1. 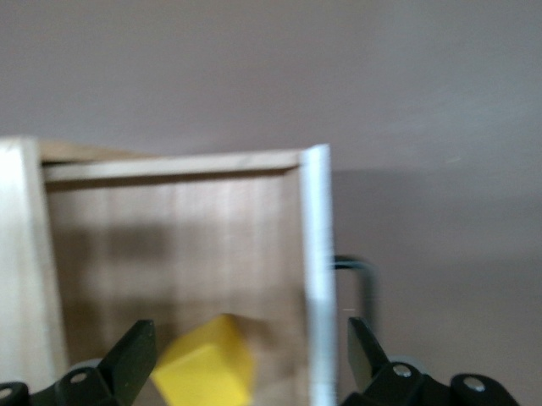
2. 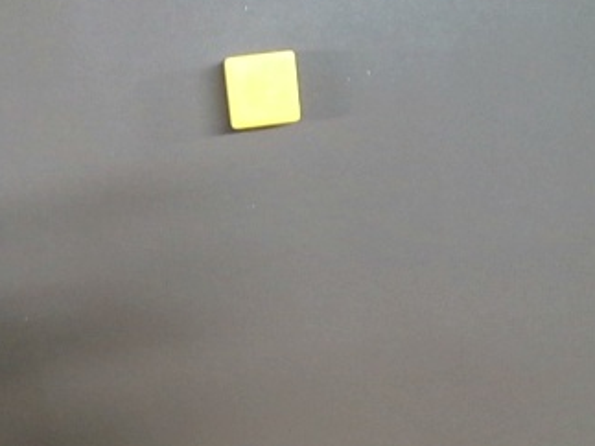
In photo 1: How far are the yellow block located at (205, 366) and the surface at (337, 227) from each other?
Roughly 8.8 in
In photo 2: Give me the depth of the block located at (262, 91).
Roughly 20.4 in
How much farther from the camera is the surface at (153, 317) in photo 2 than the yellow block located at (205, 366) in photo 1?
15.8 in
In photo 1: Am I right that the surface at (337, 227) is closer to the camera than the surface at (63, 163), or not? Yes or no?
No
